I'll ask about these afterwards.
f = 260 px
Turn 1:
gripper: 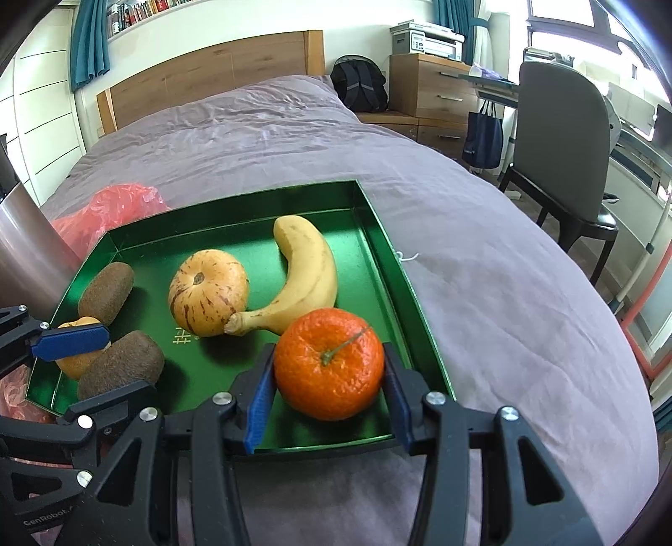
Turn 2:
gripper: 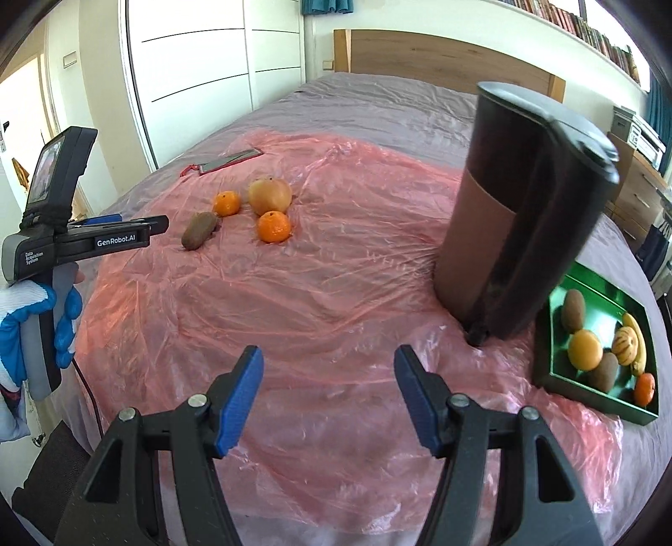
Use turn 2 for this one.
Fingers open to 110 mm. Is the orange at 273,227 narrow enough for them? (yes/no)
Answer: Yes
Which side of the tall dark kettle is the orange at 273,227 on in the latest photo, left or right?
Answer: left
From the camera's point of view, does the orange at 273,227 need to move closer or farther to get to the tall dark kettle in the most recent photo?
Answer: closer
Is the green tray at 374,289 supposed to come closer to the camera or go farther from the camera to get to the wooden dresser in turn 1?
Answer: farther
